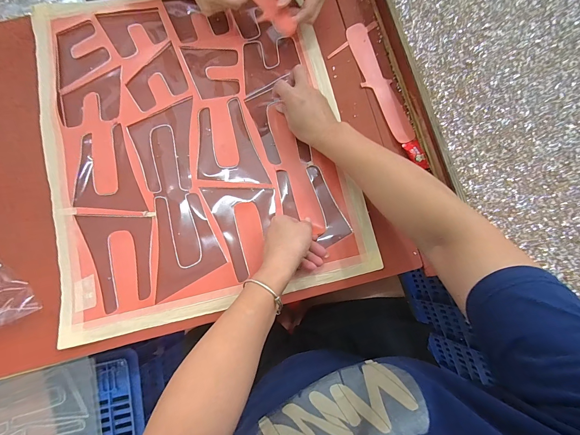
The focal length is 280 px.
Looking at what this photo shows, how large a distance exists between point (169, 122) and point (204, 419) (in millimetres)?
420

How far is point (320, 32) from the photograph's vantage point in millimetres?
493

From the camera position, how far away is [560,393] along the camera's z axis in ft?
0.628

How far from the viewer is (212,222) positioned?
436 millimetres

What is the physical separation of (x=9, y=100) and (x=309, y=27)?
20.44 inches

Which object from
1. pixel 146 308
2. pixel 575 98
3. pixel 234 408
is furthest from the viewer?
pixel 575 98

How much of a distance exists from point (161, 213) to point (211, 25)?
13.59 inches

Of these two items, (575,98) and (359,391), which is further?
(575,98)

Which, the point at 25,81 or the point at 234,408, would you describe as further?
the point at 25,81

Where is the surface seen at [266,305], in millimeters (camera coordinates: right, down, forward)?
(-26, 100, 322)

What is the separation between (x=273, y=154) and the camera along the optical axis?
0.455 metres

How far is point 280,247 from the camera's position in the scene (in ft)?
1.161

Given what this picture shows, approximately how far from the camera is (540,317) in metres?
0.222

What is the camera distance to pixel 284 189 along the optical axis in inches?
17.52

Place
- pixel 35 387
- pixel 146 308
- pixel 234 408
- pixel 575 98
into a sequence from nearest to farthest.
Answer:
pixel 234 408, pixel 146 308, pixel 575 98, pixel 35 387

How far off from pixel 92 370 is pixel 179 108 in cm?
63.4

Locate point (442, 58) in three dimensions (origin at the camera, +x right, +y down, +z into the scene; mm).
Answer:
(262, -273, 485)

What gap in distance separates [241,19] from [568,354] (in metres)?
0.609

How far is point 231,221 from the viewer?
1.432 ft

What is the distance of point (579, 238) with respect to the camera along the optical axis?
16.62 inches

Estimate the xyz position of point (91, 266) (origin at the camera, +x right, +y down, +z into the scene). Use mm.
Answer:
(-298, 73, 423)

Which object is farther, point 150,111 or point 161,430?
point 150,111

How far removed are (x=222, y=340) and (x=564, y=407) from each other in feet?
0.889
